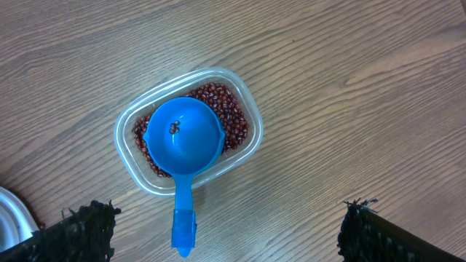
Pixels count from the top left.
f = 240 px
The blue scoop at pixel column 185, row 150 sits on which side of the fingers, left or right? left
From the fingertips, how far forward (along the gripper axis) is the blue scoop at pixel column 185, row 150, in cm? 17.5
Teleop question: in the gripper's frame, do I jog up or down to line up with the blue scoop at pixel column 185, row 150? down
